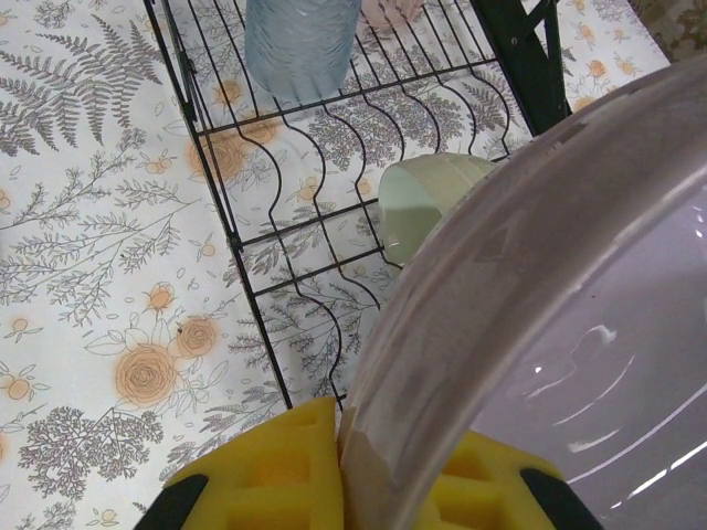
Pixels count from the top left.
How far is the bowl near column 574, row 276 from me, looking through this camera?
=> 4.2 cm
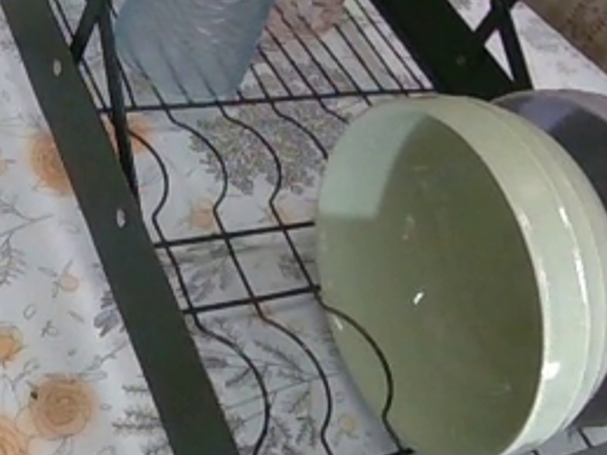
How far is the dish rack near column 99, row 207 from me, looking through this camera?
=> 41.2 cm
